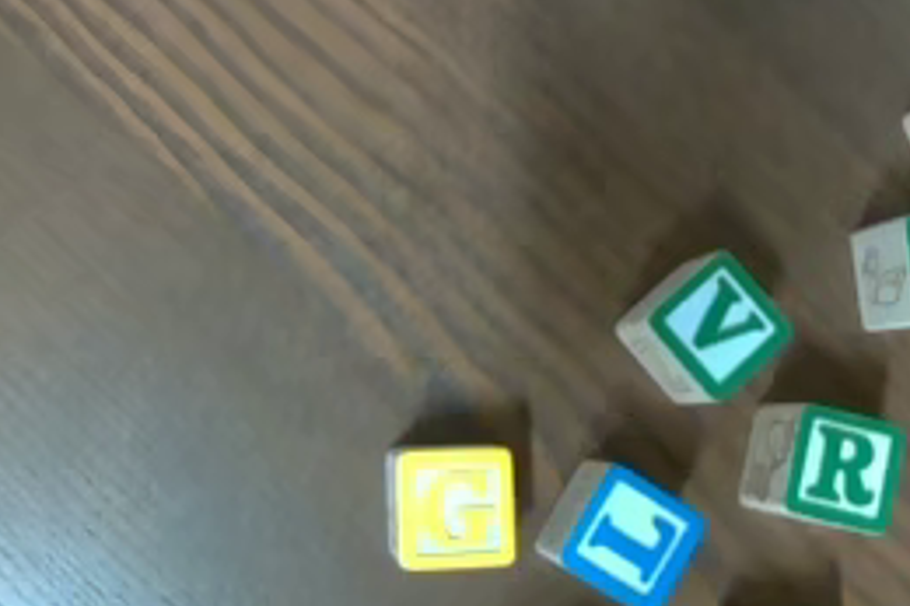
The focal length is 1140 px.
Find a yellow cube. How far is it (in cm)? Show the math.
Location: (446, 478)
Edges: (390, 511), (512, 506)
Apparent size = sqrt((512 - 390)^2 + (511 - 506)^2) = 122 px
Real size: about 3.2 cm
Depth = focal length * real size / apparent size = 1140 * 3.2 / 122 = 29.9 cm
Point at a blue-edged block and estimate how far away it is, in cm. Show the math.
Location: (628, 530)
Edges: (562, 500), (684, 570)
Apparent size = sqrt((684 - 562)^2 + (570 - 500)^2) = 141 px
Real size: about 3.6 cm
Depth = focal length * real size / apparent size = 1140 * 3.6 / 141 = 29.1 cm
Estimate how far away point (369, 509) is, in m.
0.319
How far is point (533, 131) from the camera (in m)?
0.333
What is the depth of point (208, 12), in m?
0.327
